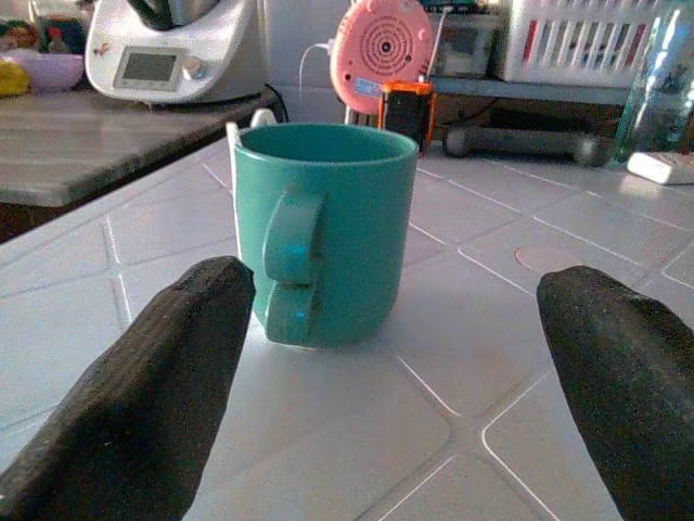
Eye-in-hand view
what is distance of the mug at <324, 229> to the camera
[inches]
=> 6.5 inches
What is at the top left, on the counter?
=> It is a white kitchen appliance with a small screen and a knob.
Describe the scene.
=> A teal mug stands on a light tiled surface between two dark gripper fingers. Behind it are a round pink device, a black and orange object, a white plastic basket and a clear glass bottle. A white appliance with a small screen sits on a counter at the upper left.
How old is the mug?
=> Can't tell from the photo.
From this vantage point, how far off is point <617, 154>? [inches]
=> 21.9 inches
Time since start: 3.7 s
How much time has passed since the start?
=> 3.7 seconds have passed since the start.
In terms of depth, which comes first from the camera: point <473, 286> or point <68, 35>?
=> Point <473, 286>
